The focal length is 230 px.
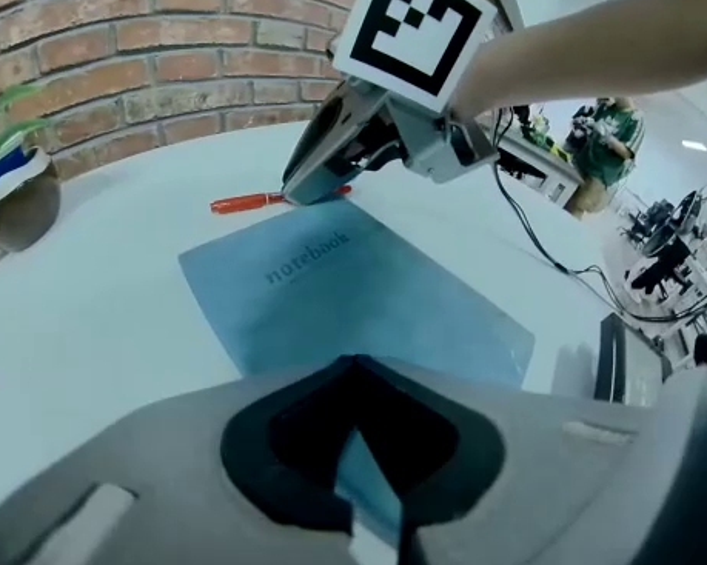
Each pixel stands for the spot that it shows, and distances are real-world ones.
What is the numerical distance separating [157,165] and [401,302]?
0.310m

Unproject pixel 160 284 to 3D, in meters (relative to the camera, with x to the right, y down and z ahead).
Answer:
(-0.128, 0.006, 0.132)

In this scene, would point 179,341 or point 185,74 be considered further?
point 185,74

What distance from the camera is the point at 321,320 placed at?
5.47 inches

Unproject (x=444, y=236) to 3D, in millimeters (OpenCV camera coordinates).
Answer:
(95, -46, 229)

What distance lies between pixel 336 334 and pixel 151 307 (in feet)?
0.384

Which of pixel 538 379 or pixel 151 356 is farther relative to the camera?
pixel 538 379

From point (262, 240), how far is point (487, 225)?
262 mm

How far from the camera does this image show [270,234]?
0.173 meters

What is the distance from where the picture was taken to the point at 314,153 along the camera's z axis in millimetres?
155

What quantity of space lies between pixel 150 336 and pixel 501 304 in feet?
0.846

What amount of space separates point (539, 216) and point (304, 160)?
1.337ft

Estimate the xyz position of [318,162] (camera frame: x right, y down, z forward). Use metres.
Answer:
(-0.026, -0.084, 0.149)

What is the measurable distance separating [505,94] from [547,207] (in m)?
0.409

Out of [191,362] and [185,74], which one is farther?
[185,74]

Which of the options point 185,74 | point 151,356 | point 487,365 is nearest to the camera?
point 151,356

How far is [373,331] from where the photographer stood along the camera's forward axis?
0.141m

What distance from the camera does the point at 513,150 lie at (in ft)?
3.333

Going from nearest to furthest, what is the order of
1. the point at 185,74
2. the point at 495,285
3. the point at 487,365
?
the point at 487,365
the point at 495,285
the point at 185,74

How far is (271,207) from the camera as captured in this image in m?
0.201

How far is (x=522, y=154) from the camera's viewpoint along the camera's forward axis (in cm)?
99.2

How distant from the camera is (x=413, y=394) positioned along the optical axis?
78 millimetres

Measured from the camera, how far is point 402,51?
73 mm
